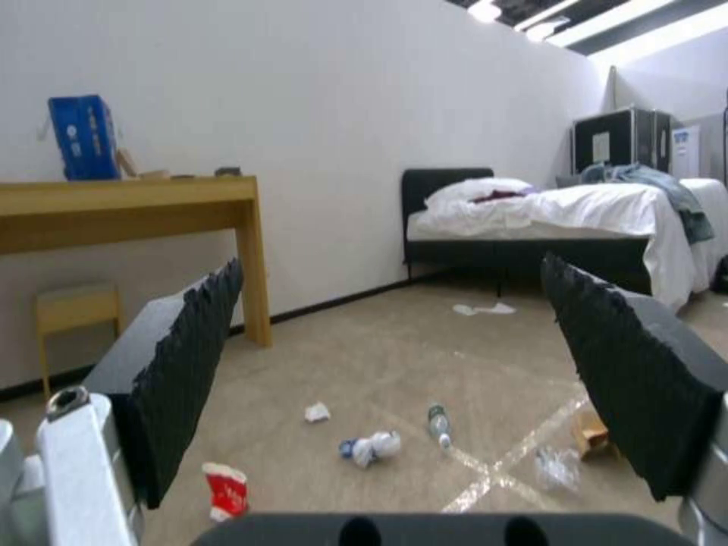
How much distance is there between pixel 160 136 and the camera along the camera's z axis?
7.396ft

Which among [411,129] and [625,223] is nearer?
[625,223]

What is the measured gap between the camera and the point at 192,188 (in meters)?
1.994

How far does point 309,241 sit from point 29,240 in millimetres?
1625

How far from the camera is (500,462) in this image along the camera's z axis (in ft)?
3.394

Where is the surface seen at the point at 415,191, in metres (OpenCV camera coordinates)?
(0.479, -0.591, 3.525)

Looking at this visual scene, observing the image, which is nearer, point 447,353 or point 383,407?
point 383,407

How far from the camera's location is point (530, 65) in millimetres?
4699

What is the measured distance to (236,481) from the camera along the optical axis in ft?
3.016

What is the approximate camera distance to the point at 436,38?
370.0 cm

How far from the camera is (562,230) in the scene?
2330 millimetres

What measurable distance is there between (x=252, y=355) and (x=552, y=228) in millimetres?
1961

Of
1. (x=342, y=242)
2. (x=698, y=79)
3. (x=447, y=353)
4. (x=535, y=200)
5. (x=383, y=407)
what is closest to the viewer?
(x=383, y=407)

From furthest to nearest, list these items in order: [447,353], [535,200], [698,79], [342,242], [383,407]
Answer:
[698,79] → [342,242] → [535,200] → [447,353] → [383,407]

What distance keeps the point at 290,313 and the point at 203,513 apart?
1834 millimetres

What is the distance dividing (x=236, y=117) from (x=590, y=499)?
8.196 feet

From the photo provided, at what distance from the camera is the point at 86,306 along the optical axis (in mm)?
1870

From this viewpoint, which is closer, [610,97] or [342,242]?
[342,242]

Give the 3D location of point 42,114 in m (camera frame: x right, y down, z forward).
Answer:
(-1.689, -0.625, 1.920)

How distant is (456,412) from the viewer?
1.301 meters

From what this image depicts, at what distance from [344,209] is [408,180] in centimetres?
74.8

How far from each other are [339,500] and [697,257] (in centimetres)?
229.8

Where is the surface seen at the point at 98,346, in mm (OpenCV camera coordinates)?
(-1516, 307, 2082)
